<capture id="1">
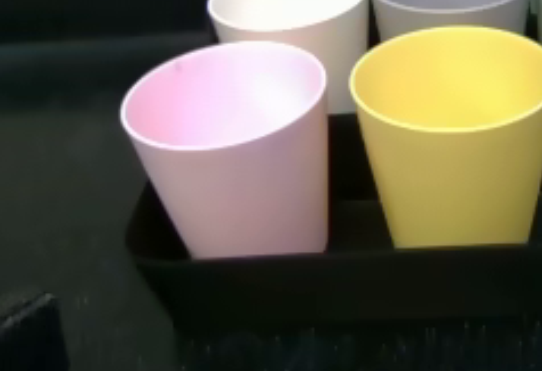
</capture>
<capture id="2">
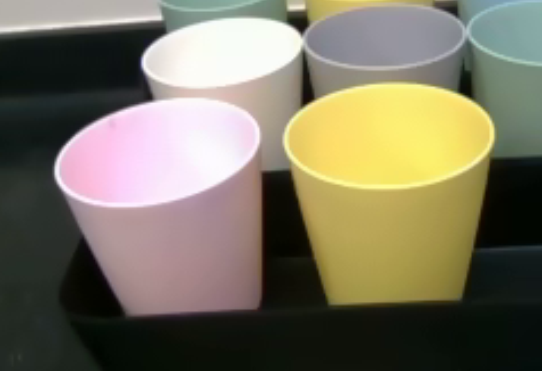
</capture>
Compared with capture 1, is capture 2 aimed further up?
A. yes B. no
A

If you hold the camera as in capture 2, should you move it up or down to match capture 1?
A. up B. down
B

